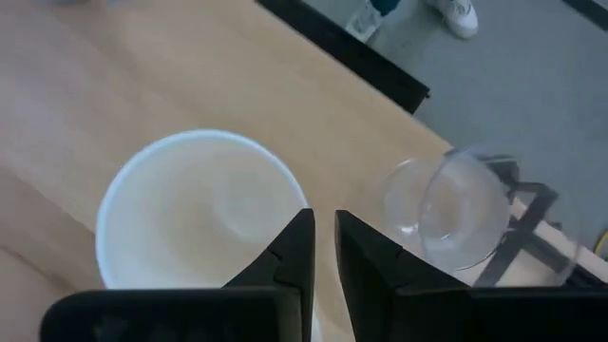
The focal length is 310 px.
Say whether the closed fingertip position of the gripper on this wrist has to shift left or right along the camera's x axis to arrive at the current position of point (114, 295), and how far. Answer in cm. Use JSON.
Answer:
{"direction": "left", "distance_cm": 3.3}

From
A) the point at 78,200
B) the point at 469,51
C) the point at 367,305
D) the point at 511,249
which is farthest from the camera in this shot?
the point at 469,51

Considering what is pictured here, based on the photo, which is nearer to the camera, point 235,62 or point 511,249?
point 511,249

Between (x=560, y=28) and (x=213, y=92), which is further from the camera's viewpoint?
(x=560, y=28)

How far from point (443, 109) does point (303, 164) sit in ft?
3.759

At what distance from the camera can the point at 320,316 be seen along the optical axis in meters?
0.210

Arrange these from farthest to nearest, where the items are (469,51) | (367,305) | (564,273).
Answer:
(469,51) → (564,273) → (367,305)

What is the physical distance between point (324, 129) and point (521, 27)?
142.2 cm

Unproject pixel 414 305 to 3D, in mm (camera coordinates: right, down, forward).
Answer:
(19, 23, 53)

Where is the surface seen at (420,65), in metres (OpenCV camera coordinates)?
(0.456, -0.404, 1.194)

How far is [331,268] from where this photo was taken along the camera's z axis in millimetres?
210

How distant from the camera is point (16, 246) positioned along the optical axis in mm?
355

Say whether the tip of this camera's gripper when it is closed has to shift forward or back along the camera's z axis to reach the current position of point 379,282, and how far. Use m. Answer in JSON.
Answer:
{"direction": "back", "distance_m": 0.042}

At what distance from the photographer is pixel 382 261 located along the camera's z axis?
0.070m

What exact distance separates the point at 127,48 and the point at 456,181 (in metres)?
0.245

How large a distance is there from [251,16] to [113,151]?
0.134m

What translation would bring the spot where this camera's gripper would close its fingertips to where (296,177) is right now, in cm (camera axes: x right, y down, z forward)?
(-1.4, -1.3, 10.4)

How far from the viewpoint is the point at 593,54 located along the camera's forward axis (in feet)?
4.055

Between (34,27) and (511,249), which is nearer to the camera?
(511,249)

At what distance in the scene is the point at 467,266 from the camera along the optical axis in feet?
0.621

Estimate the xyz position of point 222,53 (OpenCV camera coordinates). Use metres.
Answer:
(-0.056, -0.081, 0.216)

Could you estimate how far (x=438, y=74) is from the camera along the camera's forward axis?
1.195 meters

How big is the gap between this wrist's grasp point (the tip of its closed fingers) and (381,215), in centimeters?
11.1

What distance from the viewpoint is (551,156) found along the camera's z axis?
1.209 m

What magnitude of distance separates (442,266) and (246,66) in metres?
0.186

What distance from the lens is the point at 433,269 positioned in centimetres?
6.6

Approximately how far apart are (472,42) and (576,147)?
1.925ft
